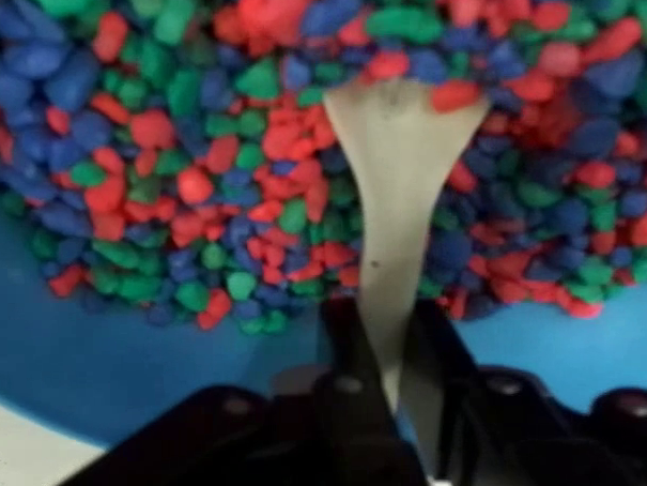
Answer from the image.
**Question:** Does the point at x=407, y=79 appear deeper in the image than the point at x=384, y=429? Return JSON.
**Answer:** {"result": true}

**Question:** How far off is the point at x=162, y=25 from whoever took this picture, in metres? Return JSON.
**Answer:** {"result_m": 0.119}

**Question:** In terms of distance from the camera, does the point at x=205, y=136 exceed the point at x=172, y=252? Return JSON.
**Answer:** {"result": false}

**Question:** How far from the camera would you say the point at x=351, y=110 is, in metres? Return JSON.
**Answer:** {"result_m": 0.135}

